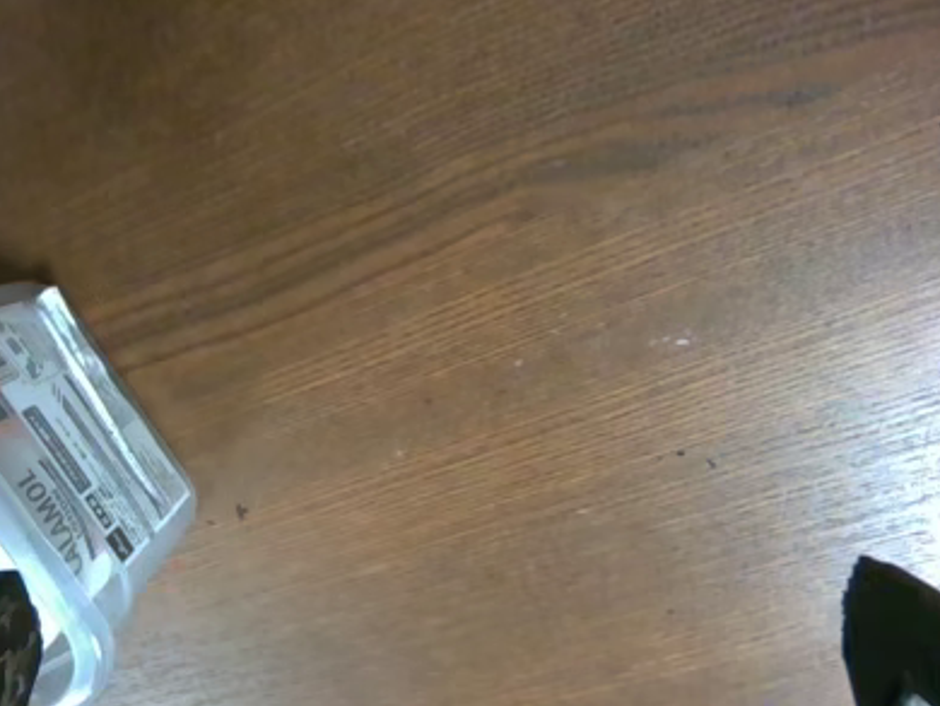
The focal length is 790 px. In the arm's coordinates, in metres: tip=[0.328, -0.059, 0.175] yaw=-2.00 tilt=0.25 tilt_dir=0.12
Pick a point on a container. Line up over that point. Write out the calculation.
Container: at (56, 437)
Going straight down, the gripper lands at: (482, 315)
Gap right in the picture: about -0.130 m
Gap up in the picture: about -0.031 m
Picture right, in the arm's axes = (cos(yaw), sin(yaw)) = (cos(-2.00), sin(-2.00)) = (-0.416, -0.909)
Picture up, in the arm's axes = (-sin(yaw), cos(yaw)) = (0.909, -0.416)
Move = gap right * picture right + gap up * picture up = -0.130 * (-0.416, -0.909) + (-0.031) * (0.909, -0.416) = (0.026, 0.131) m
New position = tip + move = (0.328, -0.059) + (0.026, 0.131) = (0.354, 0.072) m
Distance to move = sqrt(0.026^2 + 0.131^2) = 0.134 m
Lined up already (within 0.02 m)? 0.134 >= 0.02, so no
